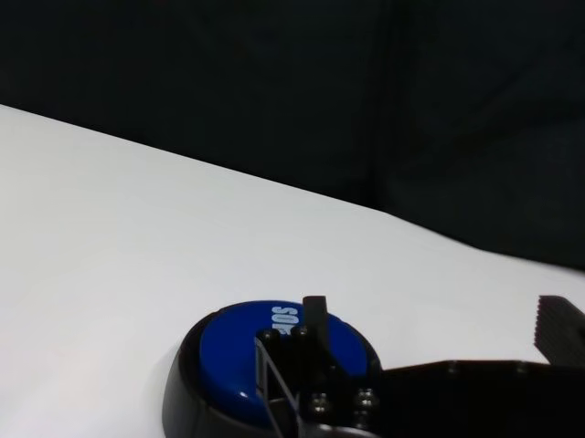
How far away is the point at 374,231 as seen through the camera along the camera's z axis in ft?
1.322

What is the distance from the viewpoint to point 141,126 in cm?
48.6

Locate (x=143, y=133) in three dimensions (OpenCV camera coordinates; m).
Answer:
(-0.138, -0.082, 0.490)

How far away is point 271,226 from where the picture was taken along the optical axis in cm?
38.5

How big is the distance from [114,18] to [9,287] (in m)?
0.255

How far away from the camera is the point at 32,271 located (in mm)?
295

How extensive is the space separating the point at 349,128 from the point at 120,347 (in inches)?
10.04

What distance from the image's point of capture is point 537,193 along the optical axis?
371 millimetres

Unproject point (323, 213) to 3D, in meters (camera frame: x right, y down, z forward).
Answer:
(0.017, -0.010, 0.419)

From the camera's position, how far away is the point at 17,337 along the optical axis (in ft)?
0.810

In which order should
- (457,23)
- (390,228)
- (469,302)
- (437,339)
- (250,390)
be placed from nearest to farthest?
1. (250,390)
2. (437,339)
3. (469,302)
4. (457,23)
5. (390,228)

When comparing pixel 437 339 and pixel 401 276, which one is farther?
pixel 401 276

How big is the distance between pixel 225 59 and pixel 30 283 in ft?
0.745

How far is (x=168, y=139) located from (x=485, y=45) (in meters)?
0.268

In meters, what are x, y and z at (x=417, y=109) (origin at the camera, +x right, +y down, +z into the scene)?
(0.083, -0.084, 0.398)

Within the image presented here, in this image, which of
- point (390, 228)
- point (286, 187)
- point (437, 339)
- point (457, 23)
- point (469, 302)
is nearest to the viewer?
point (437, 339)

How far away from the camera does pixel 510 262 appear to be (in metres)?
0.387

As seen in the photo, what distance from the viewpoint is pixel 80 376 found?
0.231 metres

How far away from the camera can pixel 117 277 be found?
0.986 feet

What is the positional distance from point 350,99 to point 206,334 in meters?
0.262

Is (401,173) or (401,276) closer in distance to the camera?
(401,276)

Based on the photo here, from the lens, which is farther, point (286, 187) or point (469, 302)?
point (286, 187)

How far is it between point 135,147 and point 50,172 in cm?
8.9
